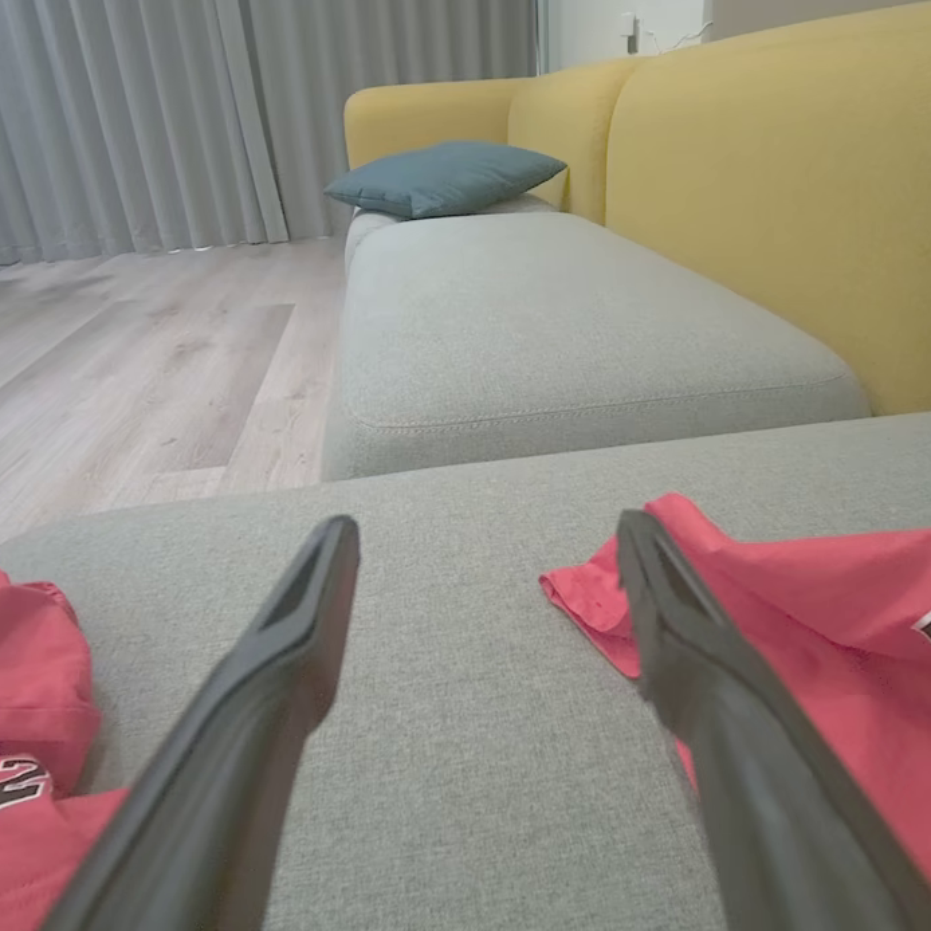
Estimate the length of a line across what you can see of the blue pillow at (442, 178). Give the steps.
Real size ≈ 66.1 cm
Edges: (324, 189), (565, 168)
Size in the image = sqrt((565 - 324)^2 + (189 - 168)^2) = 242 px
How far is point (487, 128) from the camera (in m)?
2.605
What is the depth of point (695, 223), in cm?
110.2
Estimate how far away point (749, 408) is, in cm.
64.5
